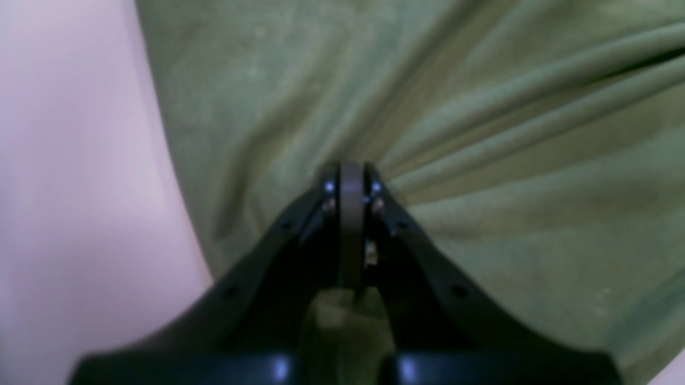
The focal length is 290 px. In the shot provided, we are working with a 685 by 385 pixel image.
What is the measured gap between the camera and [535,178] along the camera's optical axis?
0.425ft

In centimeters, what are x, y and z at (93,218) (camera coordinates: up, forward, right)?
(-0.9, 11.7, -10.4)

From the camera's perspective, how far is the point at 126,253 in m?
0.119

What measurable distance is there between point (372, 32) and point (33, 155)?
0.479 ft

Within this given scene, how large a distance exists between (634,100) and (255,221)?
183 millimetres

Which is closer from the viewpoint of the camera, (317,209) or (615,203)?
(317,209)

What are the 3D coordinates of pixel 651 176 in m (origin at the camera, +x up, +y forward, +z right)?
(0.009, 0.130, 0.138)

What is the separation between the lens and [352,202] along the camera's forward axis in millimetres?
98

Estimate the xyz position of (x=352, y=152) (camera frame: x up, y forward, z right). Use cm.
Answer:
(1.9, 12.9, 0.2)

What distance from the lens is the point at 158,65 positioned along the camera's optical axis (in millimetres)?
121

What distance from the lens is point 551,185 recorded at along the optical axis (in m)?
0.128

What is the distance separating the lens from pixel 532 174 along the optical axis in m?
0.130

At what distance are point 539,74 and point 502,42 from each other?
0.022 m

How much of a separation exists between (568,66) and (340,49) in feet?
0.339

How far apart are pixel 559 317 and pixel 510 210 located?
0.175 feet

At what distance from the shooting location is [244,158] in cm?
12.2

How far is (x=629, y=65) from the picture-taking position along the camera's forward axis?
13.5 centimetres

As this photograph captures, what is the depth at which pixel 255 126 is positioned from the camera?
122 millimetres
